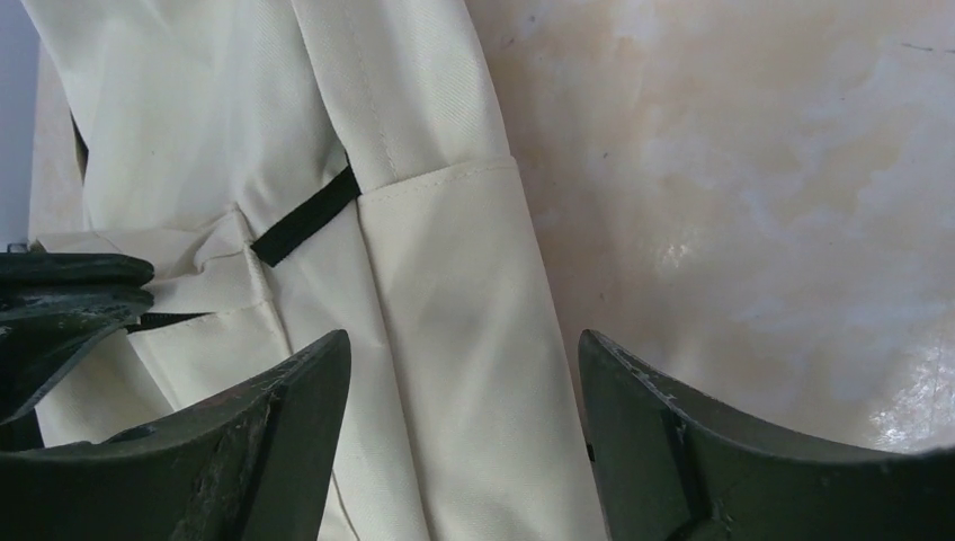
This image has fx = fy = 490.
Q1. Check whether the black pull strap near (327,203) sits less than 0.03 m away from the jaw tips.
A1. nope

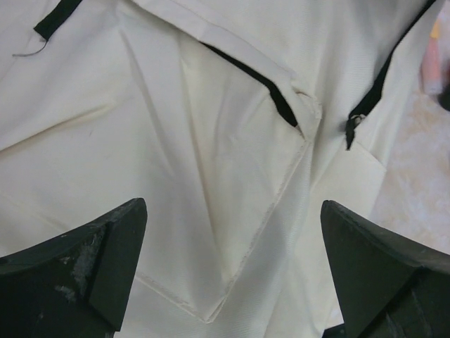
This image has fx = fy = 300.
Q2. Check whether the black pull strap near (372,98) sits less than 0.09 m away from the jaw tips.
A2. nope

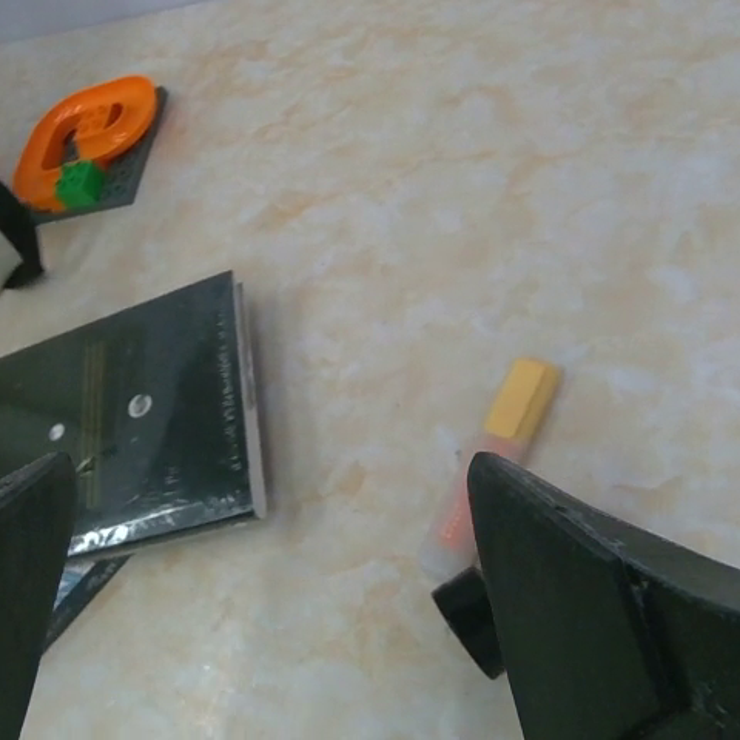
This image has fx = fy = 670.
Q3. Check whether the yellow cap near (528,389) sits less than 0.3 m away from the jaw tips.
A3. yep

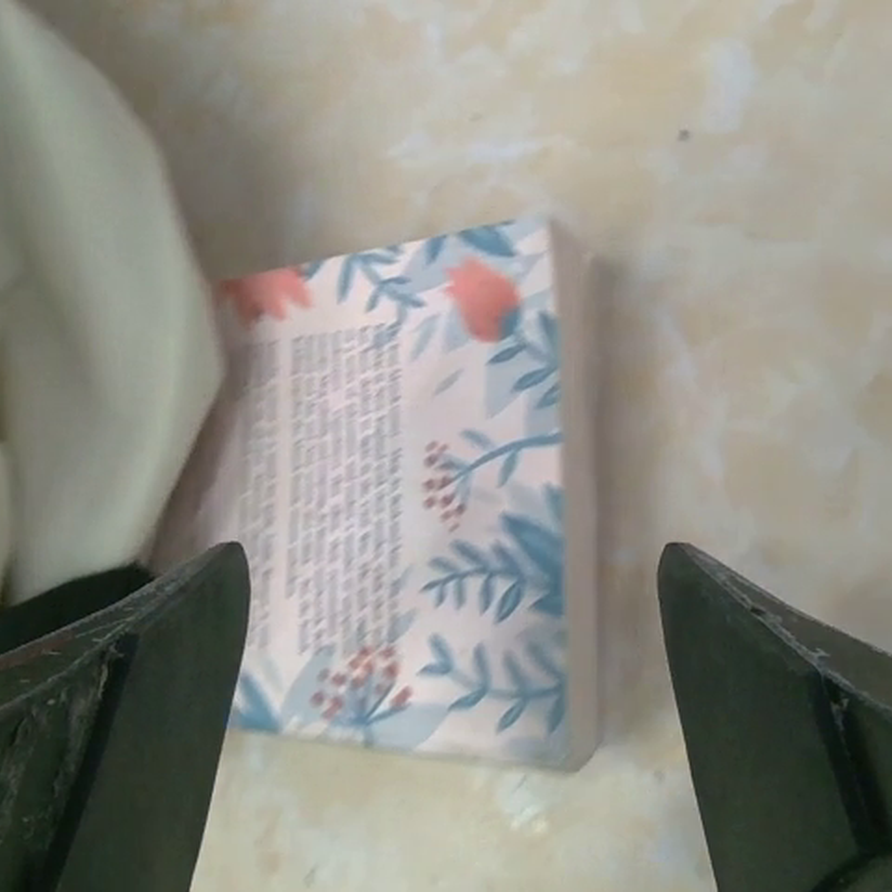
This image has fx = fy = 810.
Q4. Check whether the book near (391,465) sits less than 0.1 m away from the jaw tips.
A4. yep

